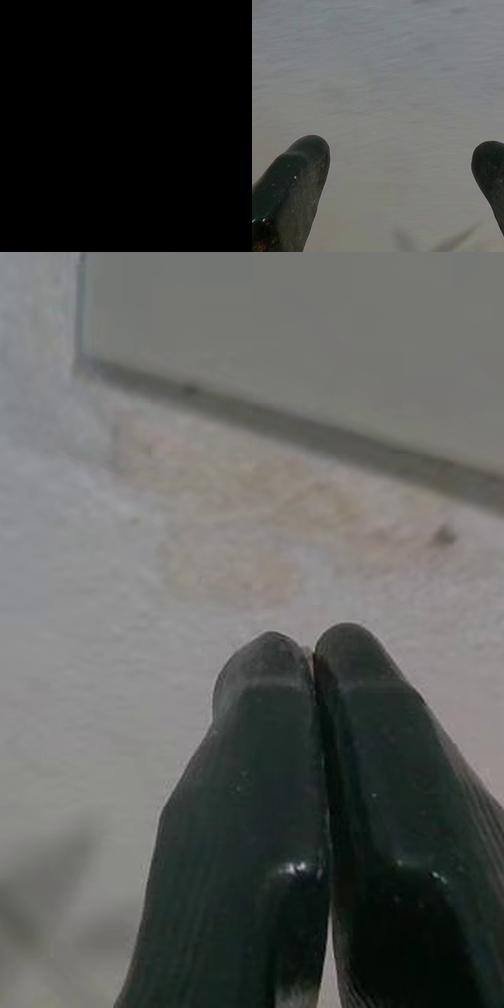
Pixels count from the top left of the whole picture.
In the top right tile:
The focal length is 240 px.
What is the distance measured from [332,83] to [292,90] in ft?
0.079

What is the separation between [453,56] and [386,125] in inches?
2.50

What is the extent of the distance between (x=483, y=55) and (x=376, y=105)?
0.075 metres

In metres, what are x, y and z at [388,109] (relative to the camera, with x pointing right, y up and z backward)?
(0.008, 0.011, -0.161)

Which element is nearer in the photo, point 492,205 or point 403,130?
point 492,205

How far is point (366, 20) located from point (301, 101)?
62 mm

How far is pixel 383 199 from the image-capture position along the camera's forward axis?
0.667ft

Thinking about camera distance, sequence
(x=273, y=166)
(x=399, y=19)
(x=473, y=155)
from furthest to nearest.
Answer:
(x=399, y=19), (x=473, y=155), (x=273, y=166)

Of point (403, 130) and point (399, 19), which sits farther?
point (403, 130)

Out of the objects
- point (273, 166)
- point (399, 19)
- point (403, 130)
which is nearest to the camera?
point (273, 166)

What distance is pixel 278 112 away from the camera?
149mm

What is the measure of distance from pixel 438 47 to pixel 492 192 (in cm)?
9.1

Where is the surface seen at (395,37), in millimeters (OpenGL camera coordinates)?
(10, 51, -136)

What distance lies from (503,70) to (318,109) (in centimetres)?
12.5

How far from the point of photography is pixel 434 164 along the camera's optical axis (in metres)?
0.192

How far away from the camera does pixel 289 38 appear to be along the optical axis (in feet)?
0.421

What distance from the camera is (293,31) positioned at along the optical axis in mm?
127

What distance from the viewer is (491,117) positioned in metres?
0.174

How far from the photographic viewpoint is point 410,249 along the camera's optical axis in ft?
0.840

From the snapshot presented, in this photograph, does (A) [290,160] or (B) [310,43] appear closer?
(A) [290,160]

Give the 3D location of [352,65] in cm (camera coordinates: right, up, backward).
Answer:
(-1.5, 3.6, -14.1)

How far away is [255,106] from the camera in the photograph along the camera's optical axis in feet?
0.477

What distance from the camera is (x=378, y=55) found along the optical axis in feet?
0.459
